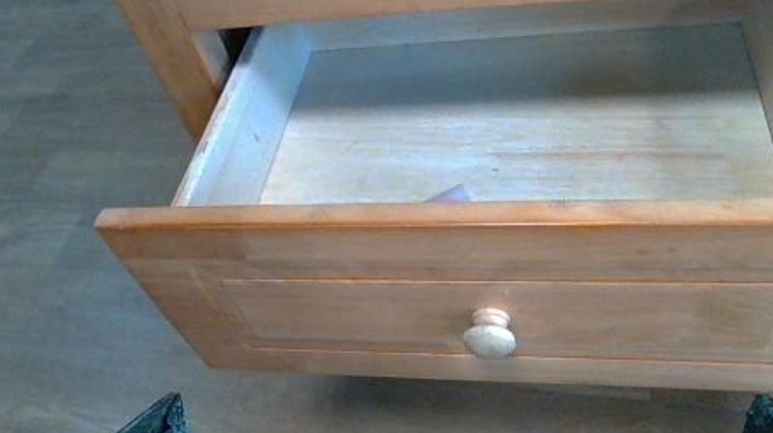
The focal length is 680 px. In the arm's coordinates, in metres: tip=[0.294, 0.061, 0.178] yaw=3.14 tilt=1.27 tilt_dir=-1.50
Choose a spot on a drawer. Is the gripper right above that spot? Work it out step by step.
Drawer: at (364, 302)
Going straight down, the gripper lands: below the picture
Error right in the picture: about -0.060 m
Error up in the picture: about 0.160 m
Picture right, in the arm's axes = (cos(yaw), sin(yaw)) = (cos(3.14), sin(3.14)) = (-1.000, 0.002)
Picture up, in the arm's axes = (-sin(yaw), cos(yaw)) = (-0.002, -1.000)
Move = error right * picture right + error up * picture up = -0.060 * (-1.000, 0.002) + 0.160 * (-0.002, -1.000) = (0.060, -0.160) m
Goal = tip + move = (0.294, 0.061) + (0.060, -0.160) = (0.354, -0.099) m
Length of the move = sqrt(0.060^2 + (-0.160)^2) = 0.171 m
Lined up (within 0.02 m)? 0.171 >= 0.02, so no
